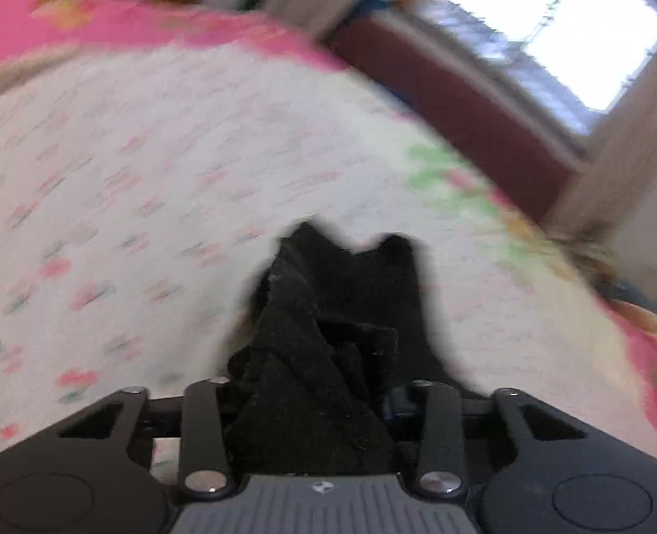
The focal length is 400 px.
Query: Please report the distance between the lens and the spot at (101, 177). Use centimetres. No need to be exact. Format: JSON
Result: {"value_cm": 22}
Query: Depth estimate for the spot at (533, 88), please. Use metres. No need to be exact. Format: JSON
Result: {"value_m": 2.01}
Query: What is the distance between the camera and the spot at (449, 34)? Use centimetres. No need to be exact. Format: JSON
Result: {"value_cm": 199}
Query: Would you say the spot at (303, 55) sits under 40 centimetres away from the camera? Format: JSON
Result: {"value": false}
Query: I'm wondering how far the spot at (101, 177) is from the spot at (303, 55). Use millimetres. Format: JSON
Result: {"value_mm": 884}
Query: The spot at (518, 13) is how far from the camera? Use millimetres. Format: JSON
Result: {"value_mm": 1874}
